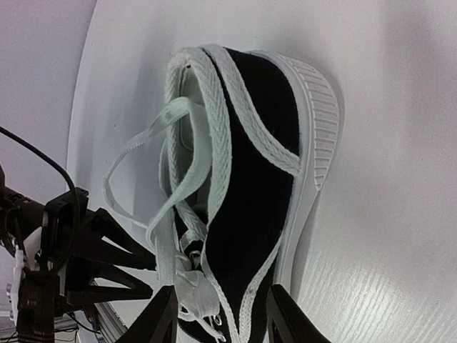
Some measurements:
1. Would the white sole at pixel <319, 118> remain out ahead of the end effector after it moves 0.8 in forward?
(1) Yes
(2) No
(1)
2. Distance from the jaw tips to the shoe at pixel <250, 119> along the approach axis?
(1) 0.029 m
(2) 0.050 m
(1)
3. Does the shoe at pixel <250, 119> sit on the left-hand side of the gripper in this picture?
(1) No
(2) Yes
(1)
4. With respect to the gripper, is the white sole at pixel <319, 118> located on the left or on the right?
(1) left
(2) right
(2)
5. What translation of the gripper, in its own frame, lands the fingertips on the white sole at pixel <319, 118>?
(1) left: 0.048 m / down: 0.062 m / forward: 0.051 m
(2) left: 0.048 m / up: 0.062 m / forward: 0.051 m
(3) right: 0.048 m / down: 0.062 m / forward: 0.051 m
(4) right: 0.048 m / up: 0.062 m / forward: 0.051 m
(4)
